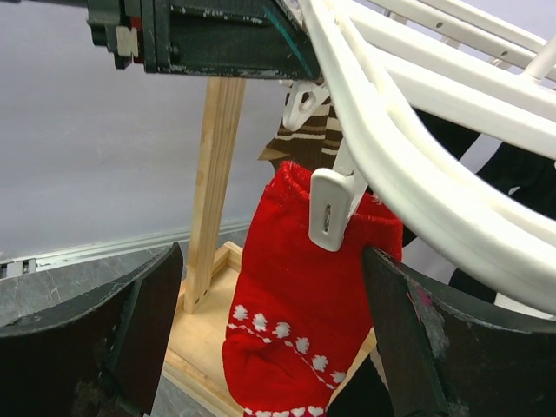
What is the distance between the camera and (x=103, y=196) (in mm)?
611

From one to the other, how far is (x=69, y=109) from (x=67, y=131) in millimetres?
36

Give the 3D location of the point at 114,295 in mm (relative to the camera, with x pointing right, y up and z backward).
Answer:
(-44, -23, -91)

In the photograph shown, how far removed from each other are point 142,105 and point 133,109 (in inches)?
0.57

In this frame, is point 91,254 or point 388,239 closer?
point 388,239

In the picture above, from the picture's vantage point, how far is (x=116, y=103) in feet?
1.702

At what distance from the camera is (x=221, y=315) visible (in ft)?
1.851

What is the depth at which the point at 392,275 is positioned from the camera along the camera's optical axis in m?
0.111

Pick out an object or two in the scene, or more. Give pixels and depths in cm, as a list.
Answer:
- white clip peg (331, 208): 13.0 cm

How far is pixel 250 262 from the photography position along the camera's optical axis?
0.612ft

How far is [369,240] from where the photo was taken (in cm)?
14.6

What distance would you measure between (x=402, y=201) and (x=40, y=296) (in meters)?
0.610

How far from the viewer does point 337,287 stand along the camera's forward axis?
0.542 ft

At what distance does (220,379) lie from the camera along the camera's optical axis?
48.5 cm

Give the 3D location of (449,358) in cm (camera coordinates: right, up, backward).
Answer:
(3.9, -3.3, -7.5)

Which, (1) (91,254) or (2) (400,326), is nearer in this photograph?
(2) (400,326)

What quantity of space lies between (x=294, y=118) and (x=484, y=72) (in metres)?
0.123

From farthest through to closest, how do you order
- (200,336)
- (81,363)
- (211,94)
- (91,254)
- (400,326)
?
(91,254) → (200,336) → (211,94) → (400,326) → (81,363)
